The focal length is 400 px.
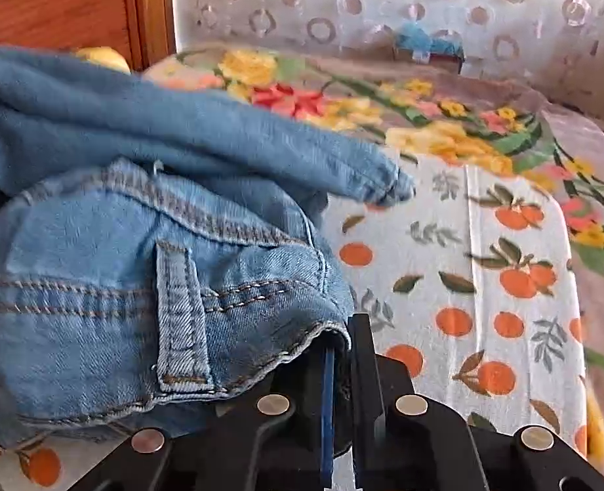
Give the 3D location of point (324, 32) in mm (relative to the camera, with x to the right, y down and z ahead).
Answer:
(94, -1053, 1840)

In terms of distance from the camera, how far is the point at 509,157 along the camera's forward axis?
86.3 centimetres

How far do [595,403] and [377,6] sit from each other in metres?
1.850

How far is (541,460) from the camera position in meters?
0.059

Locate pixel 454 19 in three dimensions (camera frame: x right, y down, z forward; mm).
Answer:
(694, -1052, 1602)

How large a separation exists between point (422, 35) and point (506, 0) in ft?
1.459

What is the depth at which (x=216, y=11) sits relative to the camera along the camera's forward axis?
191.4 centimetres

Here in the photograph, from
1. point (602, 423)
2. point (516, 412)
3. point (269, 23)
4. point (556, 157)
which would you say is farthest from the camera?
point (269, 23)

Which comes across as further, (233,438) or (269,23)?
(269,23)

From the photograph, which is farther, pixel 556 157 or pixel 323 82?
pixel 323 82

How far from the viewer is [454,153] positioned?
34.02 inches

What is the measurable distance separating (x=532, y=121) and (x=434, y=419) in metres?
1.206

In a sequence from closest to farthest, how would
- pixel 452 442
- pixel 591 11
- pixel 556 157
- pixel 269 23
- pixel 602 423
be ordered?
pixel 452 442 < pixel 602 423 < pixel 556 157 < pixel 591 11 < pixel 269 23

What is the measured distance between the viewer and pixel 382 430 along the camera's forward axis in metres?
0.077

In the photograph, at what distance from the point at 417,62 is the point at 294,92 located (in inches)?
32.29

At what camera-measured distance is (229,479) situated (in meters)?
0.062

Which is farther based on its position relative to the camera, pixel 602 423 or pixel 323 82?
pixel 323 82

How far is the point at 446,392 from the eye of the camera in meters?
0.184

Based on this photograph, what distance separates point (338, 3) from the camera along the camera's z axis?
5.648 ft

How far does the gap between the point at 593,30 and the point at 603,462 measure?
6.130 feet

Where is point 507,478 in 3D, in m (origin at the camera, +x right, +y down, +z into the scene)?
(0.039, 0.047, 0.064)

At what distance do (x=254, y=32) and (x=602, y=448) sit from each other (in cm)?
218.4

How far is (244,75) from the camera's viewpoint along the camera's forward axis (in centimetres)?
113.2
